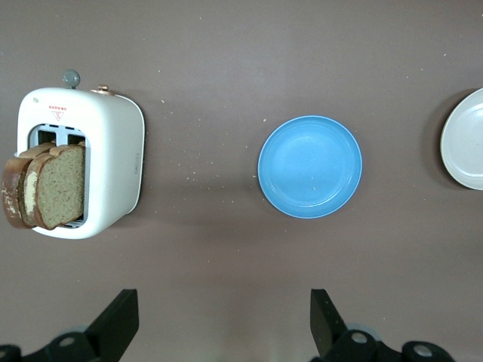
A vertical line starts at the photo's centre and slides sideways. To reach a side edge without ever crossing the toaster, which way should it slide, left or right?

right

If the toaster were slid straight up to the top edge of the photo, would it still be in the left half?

yes

